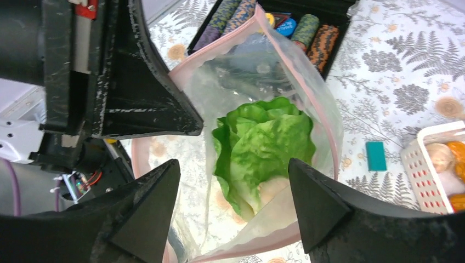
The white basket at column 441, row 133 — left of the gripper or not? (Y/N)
N.

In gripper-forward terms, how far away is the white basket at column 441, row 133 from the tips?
~13.4 cm.

